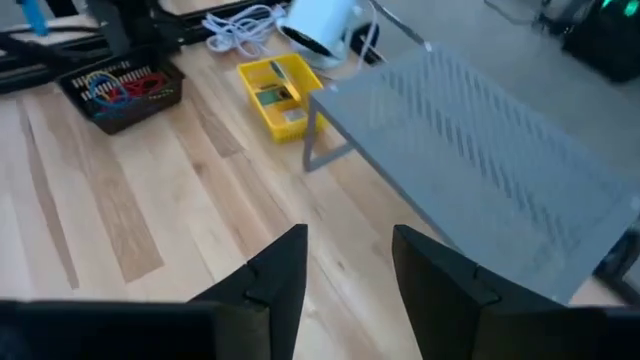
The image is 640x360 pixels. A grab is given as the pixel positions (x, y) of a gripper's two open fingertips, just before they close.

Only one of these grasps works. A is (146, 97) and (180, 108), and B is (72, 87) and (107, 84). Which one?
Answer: A

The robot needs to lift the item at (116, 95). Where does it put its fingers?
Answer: [[160, 82], [187, 74]]

